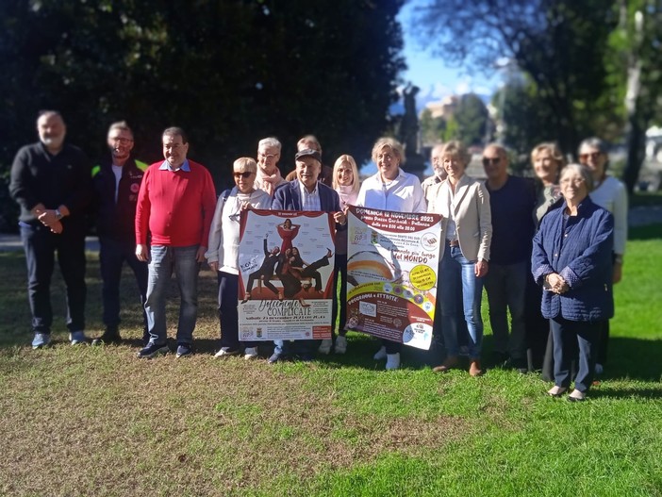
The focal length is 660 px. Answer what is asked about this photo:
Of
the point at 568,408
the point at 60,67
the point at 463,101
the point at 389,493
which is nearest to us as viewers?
the point at 389,493

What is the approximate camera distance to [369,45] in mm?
13586

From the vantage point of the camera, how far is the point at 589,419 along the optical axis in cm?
500

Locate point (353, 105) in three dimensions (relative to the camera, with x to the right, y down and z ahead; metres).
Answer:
(0.43, -2.79, 12.82)

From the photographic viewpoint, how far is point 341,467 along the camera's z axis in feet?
14.3

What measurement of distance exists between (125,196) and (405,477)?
391cm

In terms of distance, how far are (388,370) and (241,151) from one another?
23.8ft

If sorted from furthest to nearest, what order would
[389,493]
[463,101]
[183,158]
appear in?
[463,101], [183,158], [389,493]

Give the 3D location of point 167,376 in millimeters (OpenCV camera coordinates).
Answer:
(-1463, 1146, 5883)

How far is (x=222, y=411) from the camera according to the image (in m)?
5.17

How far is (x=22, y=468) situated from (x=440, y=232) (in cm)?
367

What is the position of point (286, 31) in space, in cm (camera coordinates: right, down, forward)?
(-80, -389, 1179)

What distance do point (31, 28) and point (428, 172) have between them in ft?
30.6

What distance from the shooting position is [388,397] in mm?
5441

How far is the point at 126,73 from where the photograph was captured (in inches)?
456

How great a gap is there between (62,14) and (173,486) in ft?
34.8

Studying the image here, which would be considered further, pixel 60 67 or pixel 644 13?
pixel 644 13

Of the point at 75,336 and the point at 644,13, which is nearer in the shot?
the point at 75,336

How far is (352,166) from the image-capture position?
6410mm

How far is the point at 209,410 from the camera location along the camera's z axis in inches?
205

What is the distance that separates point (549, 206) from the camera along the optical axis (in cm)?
559

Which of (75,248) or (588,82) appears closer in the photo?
(75,248)

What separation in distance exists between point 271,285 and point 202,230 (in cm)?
84
